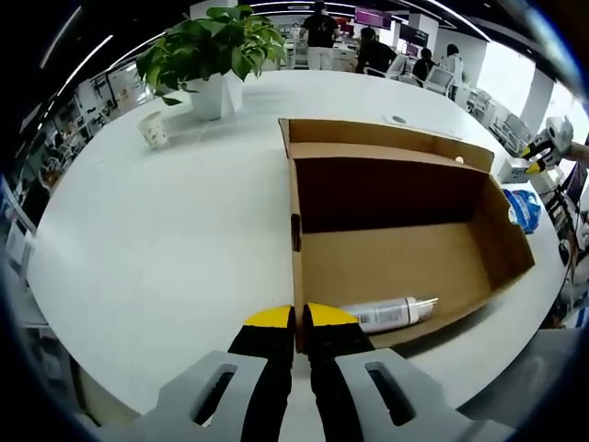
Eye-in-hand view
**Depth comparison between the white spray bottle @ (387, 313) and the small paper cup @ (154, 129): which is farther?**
the small paper cup

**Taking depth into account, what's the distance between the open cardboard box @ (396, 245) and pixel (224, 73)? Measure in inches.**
18.2 in

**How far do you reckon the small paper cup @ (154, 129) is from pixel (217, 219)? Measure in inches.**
12.6 in

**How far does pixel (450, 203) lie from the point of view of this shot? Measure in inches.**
8.6 in

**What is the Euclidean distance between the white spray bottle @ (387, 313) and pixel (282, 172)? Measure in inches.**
9.3 in

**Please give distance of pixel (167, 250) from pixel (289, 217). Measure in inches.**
6.7 in

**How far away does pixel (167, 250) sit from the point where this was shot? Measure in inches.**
8.4 in

